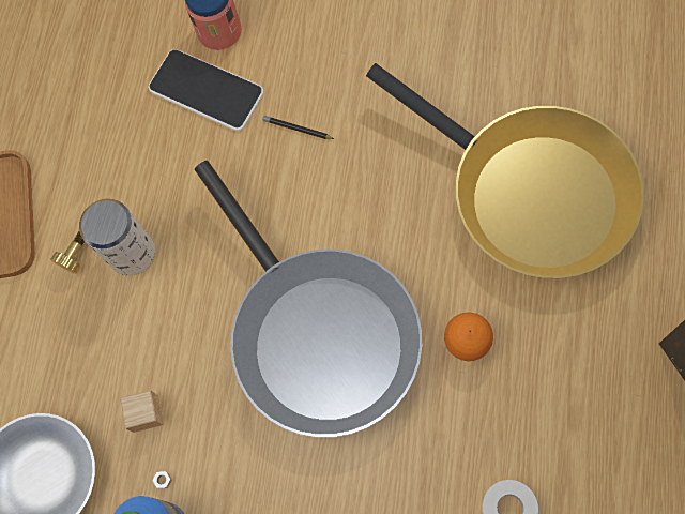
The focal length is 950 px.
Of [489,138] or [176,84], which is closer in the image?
[489,138]

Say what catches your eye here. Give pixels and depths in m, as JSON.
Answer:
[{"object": "block", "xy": [141, 411], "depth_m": 1.173}, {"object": "pen", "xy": [297, 127], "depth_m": 1.314}, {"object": "bolt", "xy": [70, 255], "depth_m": 1.259}, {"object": "bowl", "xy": [44, 466], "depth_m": 1.196}]

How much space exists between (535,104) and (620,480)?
0.51m

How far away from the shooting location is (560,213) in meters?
1.25

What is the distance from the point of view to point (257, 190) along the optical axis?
51.10 inches

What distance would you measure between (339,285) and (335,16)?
16.07 inches

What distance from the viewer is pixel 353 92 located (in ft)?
4.38

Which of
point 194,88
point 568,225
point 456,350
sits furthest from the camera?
point 194,88

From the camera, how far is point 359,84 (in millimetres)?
1337

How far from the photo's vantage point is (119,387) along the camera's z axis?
122.5 cm

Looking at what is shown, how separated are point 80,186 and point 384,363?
492mm

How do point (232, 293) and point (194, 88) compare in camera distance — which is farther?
point (194, 88)

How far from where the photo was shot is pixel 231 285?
4.127 feet

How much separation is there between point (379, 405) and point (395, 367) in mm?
56

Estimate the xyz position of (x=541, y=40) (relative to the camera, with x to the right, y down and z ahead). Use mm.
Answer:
(281, -307, 1339)

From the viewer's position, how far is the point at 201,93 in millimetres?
1341

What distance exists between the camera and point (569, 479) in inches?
45.30

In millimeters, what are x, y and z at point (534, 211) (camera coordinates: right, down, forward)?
(255, -60, 1256)
